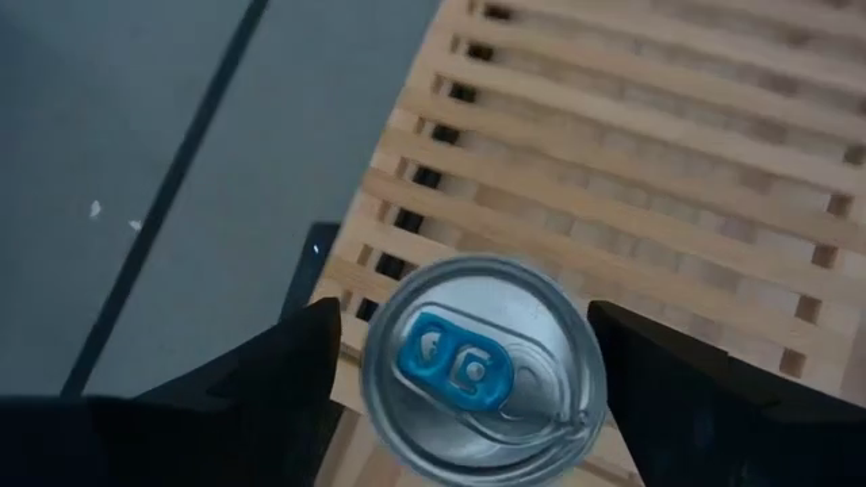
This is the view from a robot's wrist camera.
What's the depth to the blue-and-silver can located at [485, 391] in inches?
3.5 inches
